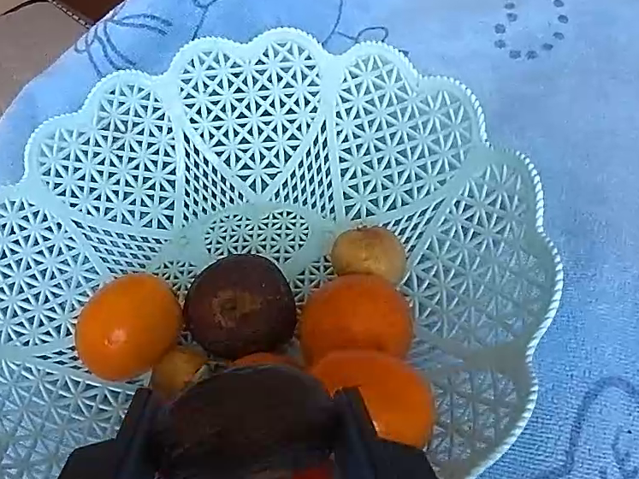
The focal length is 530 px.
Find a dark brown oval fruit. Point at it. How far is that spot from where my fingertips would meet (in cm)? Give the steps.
Where the fingertips would meet: at (251, 412), depth ≈ 12.9 cm
Dark brown oval fruit: at (239, 306), depth ≈ 18.8 cm
Forward = object depth − fingertip depth = 18.8 − 12.9 = 5.9 cm
Right of the fingertips ≈ -0.3 cm
Down from the fingertips ≈ -2.2 cm
Total distance = √(forward² + right² + down²) = √(5.9² + (-0.3)² + (-2.2)²) = 6.3 cm
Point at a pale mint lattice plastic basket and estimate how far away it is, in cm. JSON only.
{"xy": [268, 144], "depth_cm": 23.9}
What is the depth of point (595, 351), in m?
0.161
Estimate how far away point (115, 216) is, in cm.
23.7
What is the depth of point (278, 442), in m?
0.098
